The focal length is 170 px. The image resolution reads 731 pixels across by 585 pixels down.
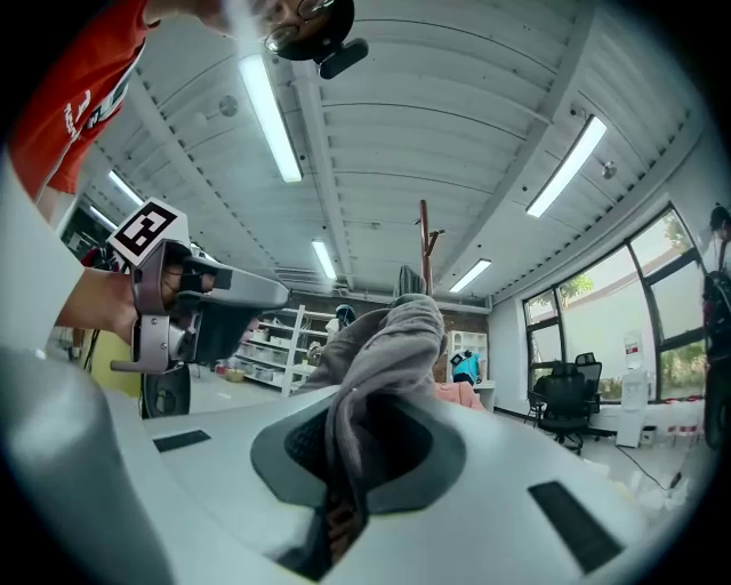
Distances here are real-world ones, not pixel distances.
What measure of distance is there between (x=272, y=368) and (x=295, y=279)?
2169mm

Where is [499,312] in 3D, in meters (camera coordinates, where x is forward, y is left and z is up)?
(3.776, -3.453, -0.459)

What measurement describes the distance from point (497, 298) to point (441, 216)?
10.356 feet

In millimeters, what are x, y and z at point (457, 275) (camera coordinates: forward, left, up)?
(3441, -1977, 403)

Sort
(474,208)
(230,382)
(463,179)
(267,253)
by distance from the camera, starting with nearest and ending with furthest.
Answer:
(463,179) < (474,208) < (230,382) < (267,253)

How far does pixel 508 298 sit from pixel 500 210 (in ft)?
9.545

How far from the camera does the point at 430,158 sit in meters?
1.430

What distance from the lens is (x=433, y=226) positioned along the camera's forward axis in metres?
2.328

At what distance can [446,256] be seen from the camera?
2.944m

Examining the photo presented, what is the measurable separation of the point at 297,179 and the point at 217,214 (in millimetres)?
2139

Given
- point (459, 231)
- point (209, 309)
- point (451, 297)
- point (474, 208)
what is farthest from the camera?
point (451, 297)

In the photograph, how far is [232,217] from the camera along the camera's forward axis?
2442 mm

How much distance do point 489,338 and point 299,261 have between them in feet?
17.114

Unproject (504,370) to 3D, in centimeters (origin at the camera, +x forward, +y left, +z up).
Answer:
(323.7, -328.5, -180.3)

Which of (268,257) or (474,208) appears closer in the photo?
(474,208)

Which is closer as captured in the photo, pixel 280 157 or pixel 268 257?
pixel 280 157

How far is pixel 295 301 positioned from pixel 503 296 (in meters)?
5.430

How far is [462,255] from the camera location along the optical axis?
255.1 centimetres

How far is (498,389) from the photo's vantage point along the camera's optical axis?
10.663ft

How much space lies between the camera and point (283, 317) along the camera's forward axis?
155.92 inches

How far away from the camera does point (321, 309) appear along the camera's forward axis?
4471mm

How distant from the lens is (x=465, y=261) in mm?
2916

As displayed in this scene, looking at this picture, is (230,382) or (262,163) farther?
(230,382)
